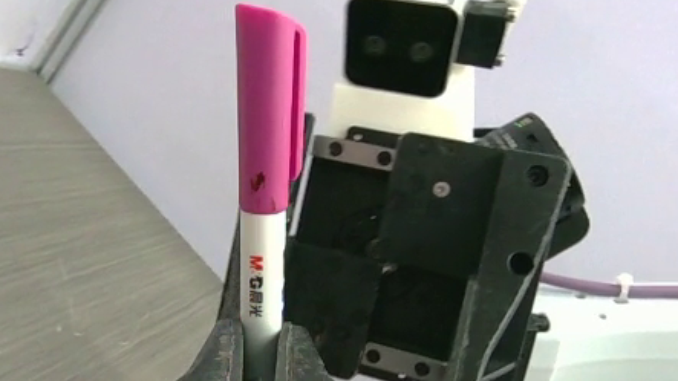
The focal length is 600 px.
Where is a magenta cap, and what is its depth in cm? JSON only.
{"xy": [271, 107], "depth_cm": 11.8}
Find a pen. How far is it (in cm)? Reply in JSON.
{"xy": [259, 291], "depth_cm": 13.3}
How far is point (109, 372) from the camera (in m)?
0.53
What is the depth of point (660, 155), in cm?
64.0
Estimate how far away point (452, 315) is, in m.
0.24
